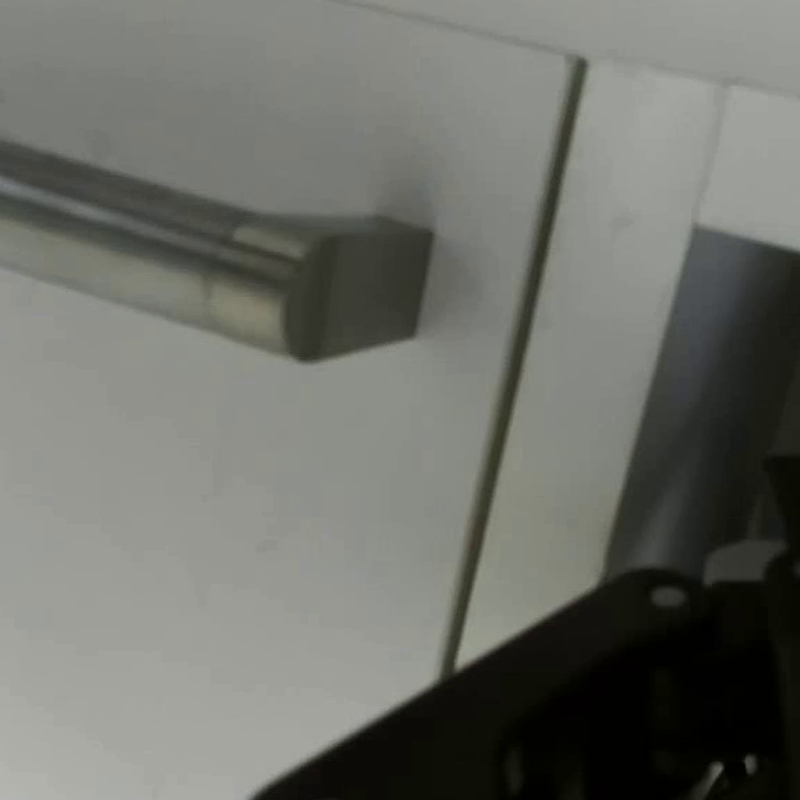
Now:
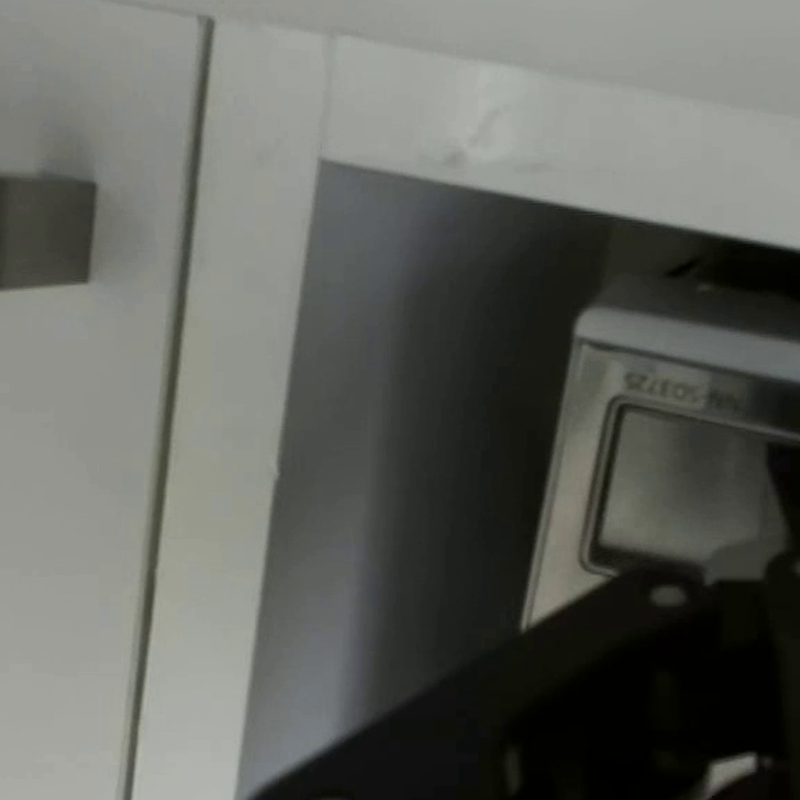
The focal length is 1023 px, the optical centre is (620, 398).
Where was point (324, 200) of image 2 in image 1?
[686, 272]
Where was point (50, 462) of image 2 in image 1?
[353, 524]
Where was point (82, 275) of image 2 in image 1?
[411, 330]
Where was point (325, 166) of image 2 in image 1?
[696, 234]
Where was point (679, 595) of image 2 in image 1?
on the gripper
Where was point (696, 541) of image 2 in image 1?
out of view
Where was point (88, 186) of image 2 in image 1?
[426, 234]
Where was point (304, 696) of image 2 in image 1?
hidden
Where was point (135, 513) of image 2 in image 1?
[438, 589]
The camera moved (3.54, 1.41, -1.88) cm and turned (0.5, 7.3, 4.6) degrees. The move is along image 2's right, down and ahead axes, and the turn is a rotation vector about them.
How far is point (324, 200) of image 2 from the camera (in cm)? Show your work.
In image 1: (686, 272)
Lens distortion: small
Without the rotation = (686, 272) rotated by (-0.5, -7.3, -4.6) degrees = (546, 281)
Shift in x = 546 - 324 = 222 px
Pixels from centre = 546 - 620 = -74 px
Depth = (focal length * move right - pixels from centre * move ahead) / shift = (1023 * 3.54 - (-74) * (-1.88)) / 222 = (3621.42 - 139.12) / 222 = 3482.3 / 222 = 15.7 cm
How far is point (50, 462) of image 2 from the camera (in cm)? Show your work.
In image 1: (353, 524)
Lens distortion: small
Without the rotation = (353, 524) rotated by (-0.5, -7.3, -4.6) degrees = (220, 566)
Shift in x = 220 - 50 = 170 px
Pixels from centre = 220 - 620 = -400 px
Depth = (focal length * move right - pixels from centre * move ahead) / shift = (1023 * 3.54 - (-400) * (-1.88)) / 170 = (3621.42 - 752) / 170 = 2869.42 / 170 = 16.9 cm
